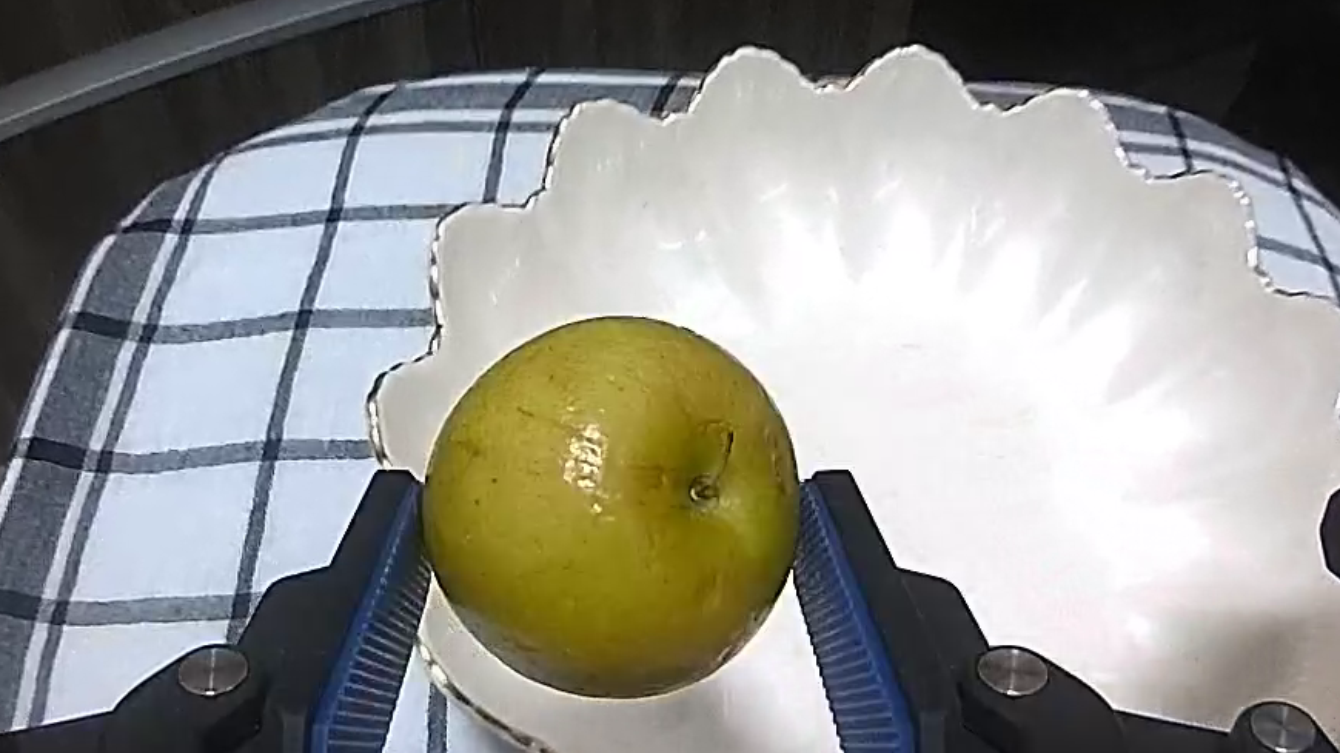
Which way the green apple moves to reach the white scalloped bowl at pixel (1045, 347), left or right in the image: right.
The depth of the white scalloped bowl at pixel (1045, 347) relative to the green apple, from the camera's perspective: farther.
